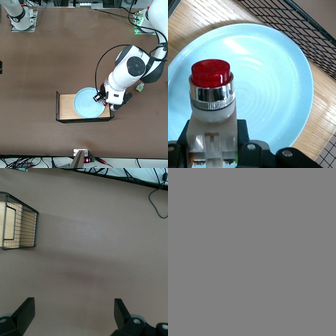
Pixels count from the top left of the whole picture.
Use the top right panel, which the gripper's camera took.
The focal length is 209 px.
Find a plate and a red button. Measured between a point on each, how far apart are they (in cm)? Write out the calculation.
Plate: pixel (276, 78), depth ≈ 25.6 cm
Red button: pixel (211, 84), depth ≈ 11.6 cm
Gap across the image ≈ 6.9 cm
Depth gap = 25.6 - 11.6 = 14.0 cm
Straight-line distance = sqrt(gap across the image^2 + depth gap^2) = sqrt(6.9^2 + 14.0^2) = 15.6 cm
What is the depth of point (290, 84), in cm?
25.9
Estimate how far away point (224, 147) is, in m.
0.119
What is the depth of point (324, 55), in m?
0.208
